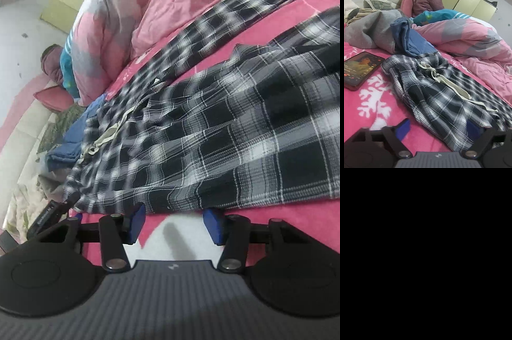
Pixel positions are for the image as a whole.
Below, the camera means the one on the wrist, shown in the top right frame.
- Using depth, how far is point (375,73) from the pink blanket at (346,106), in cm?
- That's roughly 10.8 centimetres.
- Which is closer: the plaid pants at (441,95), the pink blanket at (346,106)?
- It's the pink blanket.
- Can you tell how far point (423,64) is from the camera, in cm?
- Estimated at 32.2 centimetres.
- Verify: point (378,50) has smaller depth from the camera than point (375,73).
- No.
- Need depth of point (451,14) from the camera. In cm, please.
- About 70.6 centimetres from the camera.
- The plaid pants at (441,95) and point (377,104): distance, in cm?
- approx 14.8 centimetres
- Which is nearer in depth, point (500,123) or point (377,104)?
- Point (377,104) is closest.
